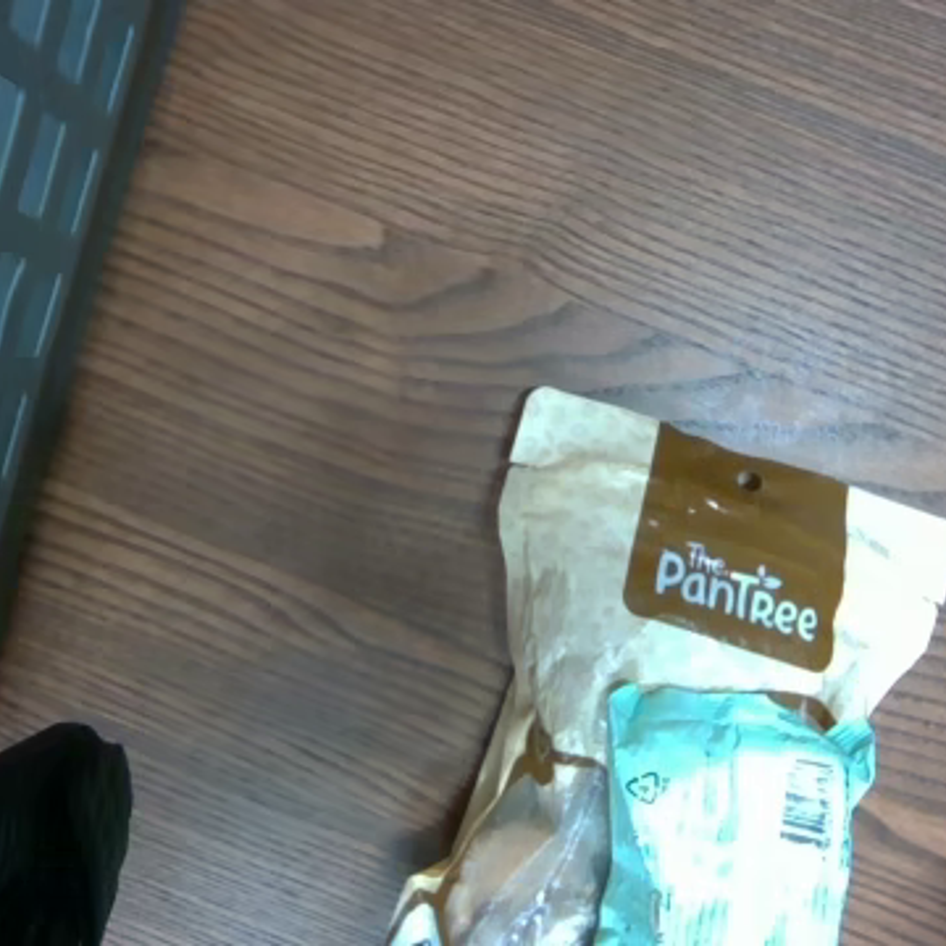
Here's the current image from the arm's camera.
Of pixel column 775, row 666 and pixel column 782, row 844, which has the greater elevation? Of pixel column 775, row 666 and pixel column 782, row 844, pixel column 782, row 844 is higher.
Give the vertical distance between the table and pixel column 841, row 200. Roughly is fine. Relative to the table, the height of pixel column 841, row 200 is 0in.
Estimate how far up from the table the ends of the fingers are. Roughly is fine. To bring its tips level with the table, the hand must descend 8in.
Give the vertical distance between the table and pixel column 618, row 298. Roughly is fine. Relative to the table, the height of pixel column 618, row 298 is 0in.
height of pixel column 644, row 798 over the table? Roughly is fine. Measured up from the table, pixel column 644, row 798 is at 2in.
